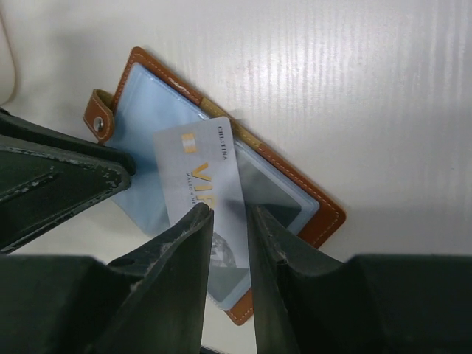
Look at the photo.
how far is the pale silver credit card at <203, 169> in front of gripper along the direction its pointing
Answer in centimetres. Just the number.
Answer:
2.6
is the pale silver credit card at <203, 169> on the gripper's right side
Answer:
nope
